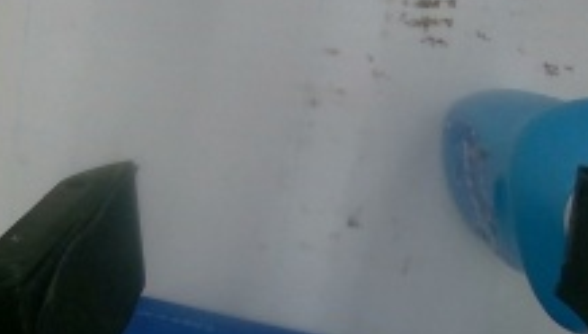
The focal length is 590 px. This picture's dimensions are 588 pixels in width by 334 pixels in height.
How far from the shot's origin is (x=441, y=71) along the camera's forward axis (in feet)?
1.11

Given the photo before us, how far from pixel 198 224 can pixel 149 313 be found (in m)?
0.06

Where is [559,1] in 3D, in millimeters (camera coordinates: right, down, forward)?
(150, -94, 328)

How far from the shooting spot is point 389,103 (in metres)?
0.34

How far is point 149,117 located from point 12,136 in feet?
0.30

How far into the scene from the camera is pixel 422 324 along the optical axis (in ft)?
1.18

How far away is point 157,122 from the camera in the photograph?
361 millimetres

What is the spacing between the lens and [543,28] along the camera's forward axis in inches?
13.02

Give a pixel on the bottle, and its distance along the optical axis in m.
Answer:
(532, 189), 0.186 m

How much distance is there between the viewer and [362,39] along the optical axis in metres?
0.34

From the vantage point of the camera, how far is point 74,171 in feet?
1.22

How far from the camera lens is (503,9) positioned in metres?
0.33

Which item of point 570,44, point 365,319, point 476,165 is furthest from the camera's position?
point 365,319

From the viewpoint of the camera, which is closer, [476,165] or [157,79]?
[476,165]

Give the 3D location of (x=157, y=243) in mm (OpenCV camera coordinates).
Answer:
(-86, 48, 371)

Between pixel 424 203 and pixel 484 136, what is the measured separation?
10.9cm

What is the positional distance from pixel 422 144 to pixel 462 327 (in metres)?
0.12

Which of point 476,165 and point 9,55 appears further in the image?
point 9,55
